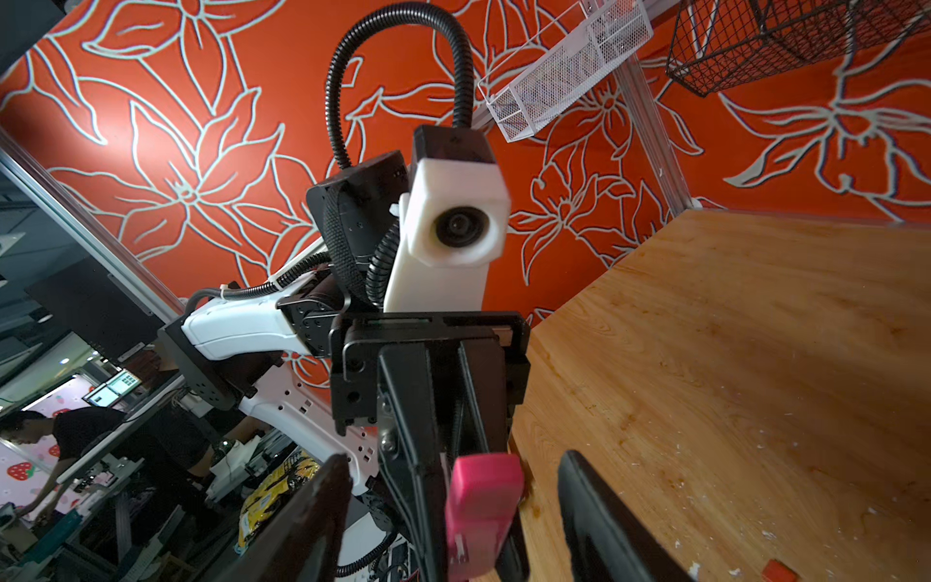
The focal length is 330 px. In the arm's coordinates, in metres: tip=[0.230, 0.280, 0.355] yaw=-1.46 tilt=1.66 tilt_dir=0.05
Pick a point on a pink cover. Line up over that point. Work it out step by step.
Pink cover: pixel (486, 486)
Spot straight below the gripper: (498, 519)
Gap right in the picture ≈ 0.008 m, ignoring height (the point only appears left of the landing spot because of the viewpoint)
Gap up in the picture ≈ -0.009 m, ignoring height (the point only appears above the landing spot because of the viewpoint)
Picture right, in the arm's axes = (cos(yaw), sin(yaw)) = (cos(-1.46), sin(-1.46)) = (0.111, -0.994)
Picture up, in the arm's axes = (-sin(yaw), cos(yaw)) = (0.994, 0.111)
Move = gap right × picture right + gap up × picture up = 0.008 × (0.111, -0.994) + (-0.009) × (0.994, 0.111) = (-0.008, -0.009) m
Goal = tip + move = (0.230, 0.280) + (-0.008, -0.009) = (0.222, 0.271) m
Length of the move = √((-0.008)² + (-0.009)²) = 0.012 m
Lined up before the move (within 0.02 m)? 0.012 < 0.02, so yes
